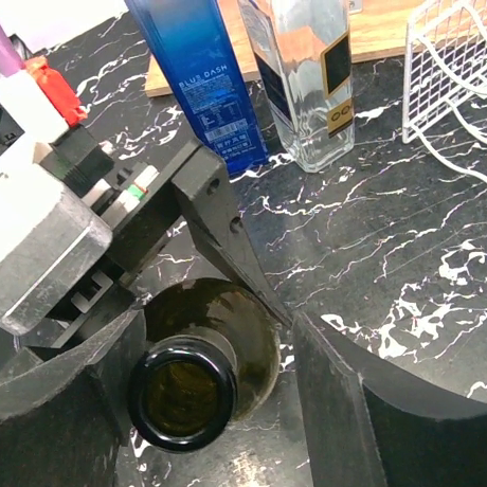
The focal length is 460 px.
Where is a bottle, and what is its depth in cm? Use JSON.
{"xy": [296, 29], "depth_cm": 32.4}
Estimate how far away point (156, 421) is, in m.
0.120
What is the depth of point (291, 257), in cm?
44.1
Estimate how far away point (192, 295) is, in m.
0.222
